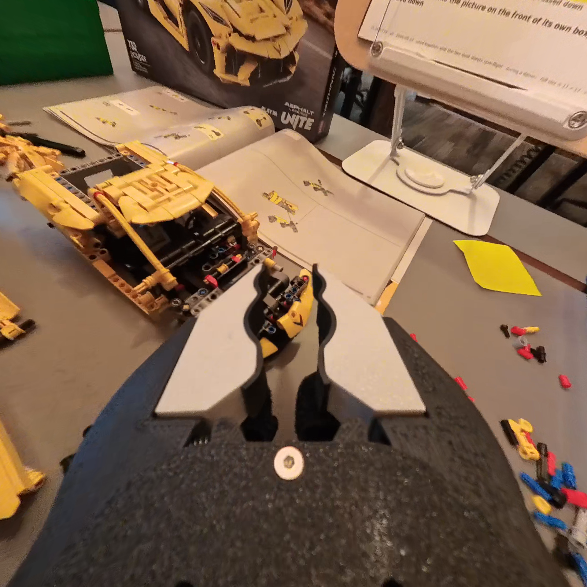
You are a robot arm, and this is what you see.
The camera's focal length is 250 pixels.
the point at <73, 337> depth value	17.6cm
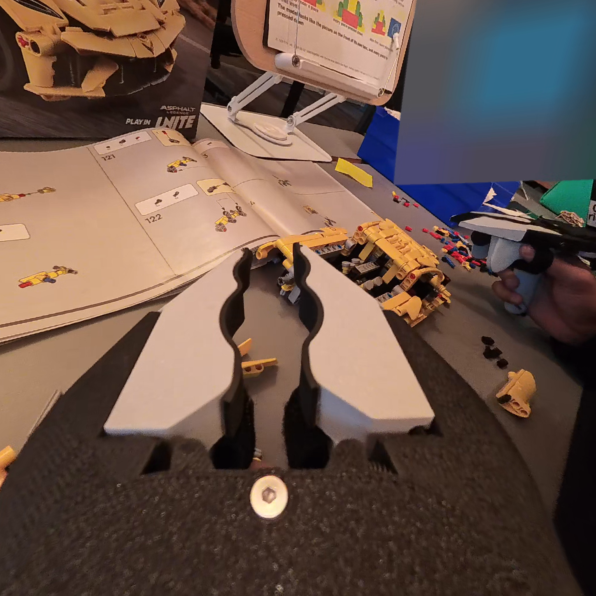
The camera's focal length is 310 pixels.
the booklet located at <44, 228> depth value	21.2cm
